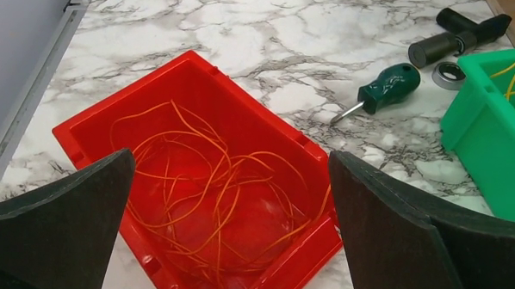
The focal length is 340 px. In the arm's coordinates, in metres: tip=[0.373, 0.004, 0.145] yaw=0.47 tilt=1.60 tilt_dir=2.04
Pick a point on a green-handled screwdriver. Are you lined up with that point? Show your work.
Green-handled screwdriver: pixel (388, 88)
Spot straight below the gripper: (243, 258)
Gap right in the picture ≈ 0.135 m
Gap up in the picture ≈ 0.141 m
Picture right, in the arm's axes = (cos(yaw), sin(yaw)) = (cos(0.47), sin(0.47)) = (0.892, 0.453)
Picture up, in the arm's axes = (-sin(yaw), cos(yaw)) = (-0.453, 0.892)
Move = gap right × picture right + gap up × picture up = 0.135 × (0.892, 0.453) + 0.141 × (-0.453, 0.892) = (0.057, 0.187) m
Goal = tip + move = (0.373, 0.004) + (0.057, 0.187) = (0.430, 0.191) m
Length of the move = √(0.057² + 0.187²) = 0.195 m
Lined up (within 0.02 m)? 0.195 ≥ 0.02, so no
